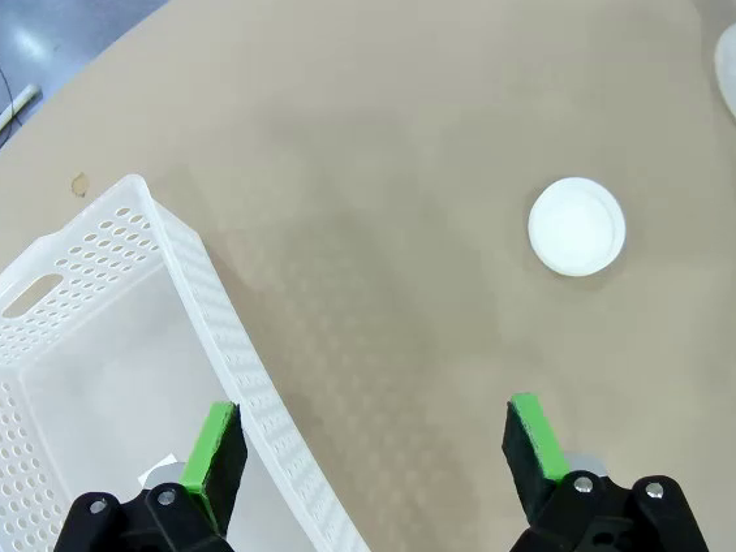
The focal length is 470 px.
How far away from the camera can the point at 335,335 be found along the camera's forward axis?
25.1 centimetres

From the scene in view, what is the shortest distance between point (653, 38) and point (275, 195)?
0.901ft

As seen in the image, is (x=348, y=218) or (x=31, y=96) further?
(x=31, y=96)

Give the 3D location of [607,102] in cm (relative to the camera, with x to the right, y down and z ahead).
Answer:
(14.7, -10.7, 25.0)

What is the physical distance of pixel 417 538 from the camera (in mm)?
231

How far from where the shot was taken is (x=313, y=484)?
0.219 m

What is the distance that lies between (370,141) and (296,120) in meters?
0.048

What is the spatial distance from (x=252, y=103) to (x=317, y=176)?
68 mm

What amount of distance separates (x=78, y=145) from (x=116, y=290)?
0.120 m

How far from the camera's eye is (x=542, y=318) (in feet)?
0.784

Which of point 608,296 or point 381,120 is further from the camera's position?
point 381,120

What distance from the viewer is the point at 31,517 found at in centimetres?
23.0

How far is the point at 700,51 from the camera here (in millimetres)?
247

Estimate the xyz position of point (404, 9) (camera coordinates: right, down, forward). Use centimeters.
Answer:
(2.3, -17.4, 27.3)

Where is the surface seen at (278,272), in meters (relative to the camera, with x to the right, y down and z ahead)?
(-0.050, -0.002, 0.259)

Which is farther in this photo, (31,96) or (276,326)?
(31,96)

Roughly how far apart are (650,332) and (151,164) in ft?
1.050

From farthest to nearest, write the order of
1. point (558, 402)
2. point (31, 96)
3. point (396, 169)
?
1. point (31, 96)
2. point (396, 169)
3. point (558, 402)

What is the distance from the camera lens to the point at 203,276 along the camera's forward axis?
231 mm

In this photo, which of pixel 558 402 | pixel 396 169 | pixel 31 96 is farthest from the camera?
pixel 31 96

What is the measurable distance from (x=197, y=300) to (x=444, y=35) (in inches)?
8.44

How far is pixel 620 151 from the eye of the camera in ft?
0.803

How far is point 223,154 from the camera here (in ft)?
0.895
